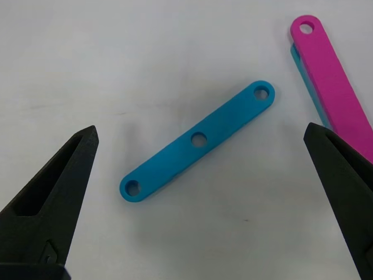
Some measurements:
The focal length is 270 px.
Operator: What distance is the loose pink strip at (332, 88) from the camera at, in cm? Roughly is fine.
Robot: Around 17 cm.
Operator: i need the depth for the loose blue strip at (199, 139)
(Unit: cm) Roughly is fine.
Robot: The camera is 17 cm from the loose blue strip at (199, 139).
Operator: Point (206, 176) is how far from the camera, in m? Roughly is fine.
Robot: Looks like 0.17 m.
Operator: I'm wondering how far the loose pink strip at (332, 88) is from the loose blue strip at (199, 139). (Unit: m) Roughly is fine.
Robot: About 0.09 m.
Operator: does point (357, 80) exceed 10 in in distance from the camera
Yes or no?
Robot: No.
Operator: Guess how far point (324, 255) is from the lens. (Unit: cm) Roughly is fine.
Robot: About 16 cm.
